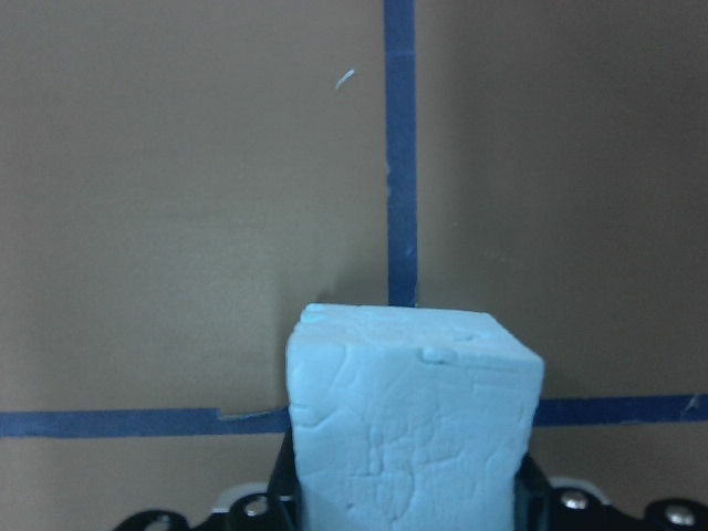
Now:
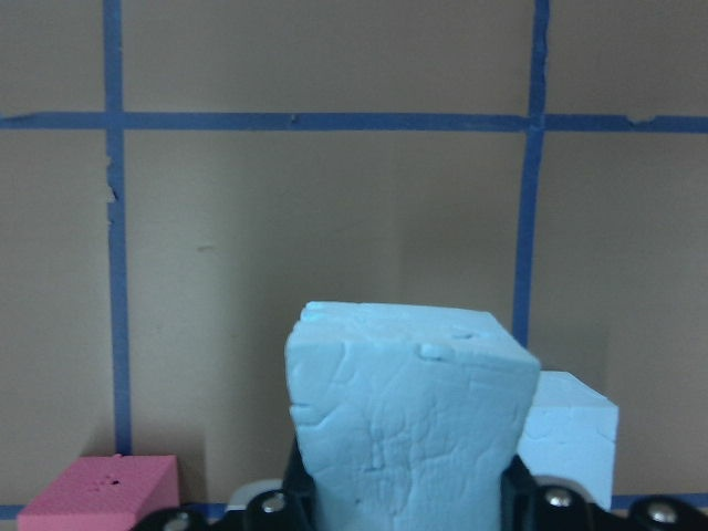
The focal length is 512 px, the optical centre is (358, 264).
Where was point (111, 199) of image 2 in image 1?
out of view
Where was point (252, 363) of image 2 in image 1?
out of view
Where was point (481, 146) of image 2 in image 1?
out of view
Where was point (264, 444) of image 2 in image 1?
out of view
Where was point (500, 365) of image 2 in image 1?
moved
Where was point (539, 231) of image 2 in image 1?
out of view
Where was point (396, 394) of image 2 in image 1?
moved
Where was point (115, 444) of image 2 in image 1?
out of view
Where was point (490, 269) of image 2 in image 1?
out of view
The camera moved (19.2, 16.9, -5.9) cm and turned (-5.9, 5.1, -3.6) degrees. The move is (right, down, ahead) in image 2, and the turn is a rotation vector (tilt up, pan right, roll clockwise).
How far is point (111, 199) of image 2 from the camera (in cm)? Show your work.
In image 1: out of view, so can't triangulate
Depth ≈ 28.1 cm
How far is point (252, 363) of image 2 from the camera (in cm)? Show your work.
In image 1: out of view, so can't triangulate
Depth ≈ 29.7 cm
